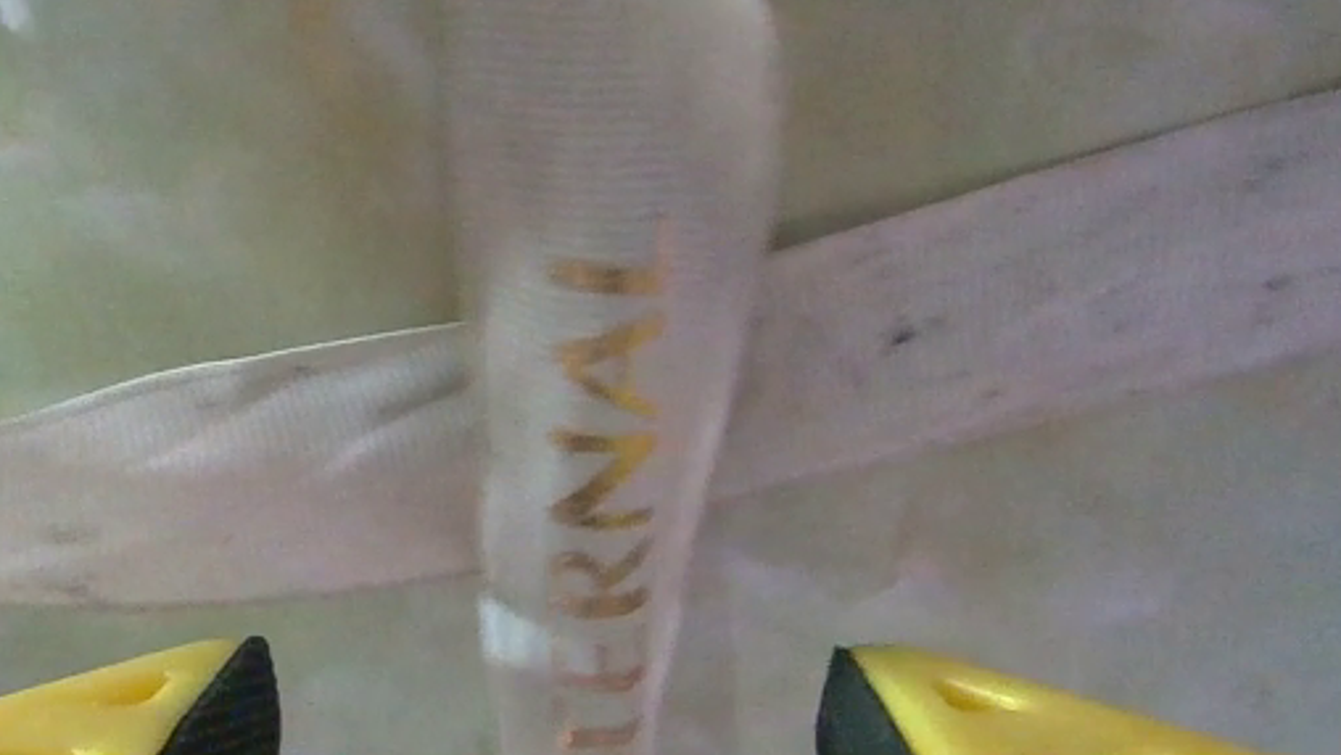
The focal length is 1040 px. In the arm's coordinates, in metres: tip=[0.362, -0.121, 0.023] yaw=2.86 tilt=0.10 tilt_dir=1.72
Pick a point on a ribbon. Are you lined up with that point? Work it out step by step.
Ribbon: at (589, 468)
Going straight down, the gripper lands at: (545, 580)
Offset right in the image ≈ 0.004 m
Offset up in the image ≈ 0.016 m
Image right, in the arm's axes = (cos(yaw), sin(yaw)) = (cos(2.86), sin(2.86)) = (-0.961, 0.278)
Image up, in the arm's axes = (-sin(yaw), cos(yaw)) = (-0.278, -0.961)
Move = offset right × image right + offset up × image up = 0.004 × (-0.961, 0.278) + 0.016 × (-0.278, -0.961) = (-0.008, -0.014) m
Target = tip + move = (0.362, -0.121) + (-0.008, -0.014) = (0.354, -0.135) m
Distance to move = √((-0.008)² + (-0.014)²) = 0.016 m
Lined up (within 0.02 m)? 0.016 < 0.02, so yes
